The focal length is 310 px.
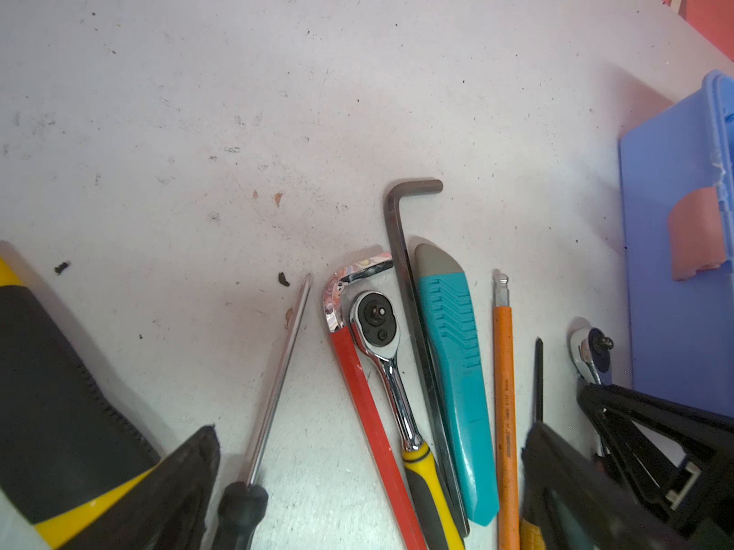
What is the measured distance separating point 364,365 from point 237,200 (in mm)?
113

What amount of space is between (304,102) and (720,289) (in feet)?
0.970

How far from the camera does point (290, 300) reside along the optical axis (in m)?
0.172

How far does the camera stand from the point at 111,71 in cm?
15.8

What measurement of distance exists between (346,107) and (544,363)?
218mm

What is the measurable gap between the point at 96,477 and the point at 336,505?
0.106m

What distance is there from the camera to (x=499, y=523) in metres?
0.193

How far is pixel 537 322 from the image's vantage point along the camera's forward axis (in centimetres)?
22.8

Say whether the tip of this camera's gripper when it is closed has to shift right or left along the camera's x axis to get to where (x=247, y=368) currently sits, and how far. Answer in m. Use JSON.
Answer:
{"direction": "left", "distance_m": 0.061}

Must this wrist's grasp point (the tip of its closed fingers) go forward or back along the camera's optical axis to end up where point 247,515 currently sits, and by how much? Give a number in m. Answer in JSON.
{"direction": "forward", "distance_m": 0.040}

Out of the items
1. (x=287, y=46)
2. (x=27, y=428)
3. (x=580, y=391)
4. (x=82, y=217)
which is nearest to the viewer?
(x=27, y=428)

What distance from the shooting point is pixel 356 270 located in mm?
179

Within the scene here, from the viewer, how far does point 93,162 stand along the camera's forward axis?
0.491 feet

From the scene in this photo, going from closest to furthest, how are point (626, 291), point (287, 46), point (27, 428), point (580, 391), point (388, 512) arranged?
point (27, 428)
point (388, 512)
point (287, 46)
point (580, 391)
point (626, 291)

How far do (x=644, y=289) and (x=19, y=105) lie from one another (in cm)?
41.3

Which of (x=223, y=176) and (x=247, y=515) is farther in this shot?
(x=223, y=176)

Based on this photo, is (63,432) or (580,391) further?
(580,391)

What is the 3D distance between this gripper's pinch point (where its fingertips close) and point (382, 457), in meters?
0.084

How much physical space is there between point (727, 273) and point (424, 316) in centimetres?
20.3

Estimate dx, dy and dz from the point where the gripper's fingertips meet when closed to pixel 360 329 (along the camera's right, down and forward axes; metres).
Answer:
(-0.003, -0.022, 0.073)

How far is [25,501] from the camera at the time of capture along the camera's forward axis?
113mm

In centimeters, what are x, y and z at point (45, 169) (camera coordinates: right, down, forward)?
(-15.0, -4.6, 14.3)

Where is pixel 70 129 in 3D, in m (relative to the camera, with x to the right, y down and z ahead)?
(-0.143, -0.066, 0.148)

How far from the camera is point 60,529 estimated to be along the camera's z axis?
11.5 cm

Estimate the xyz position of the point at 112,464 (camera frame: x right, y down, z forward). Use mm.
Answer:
(-100, 70, 122)

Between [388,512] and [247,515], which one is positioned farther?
[388,512]

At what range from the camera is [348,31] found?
8.29 inches
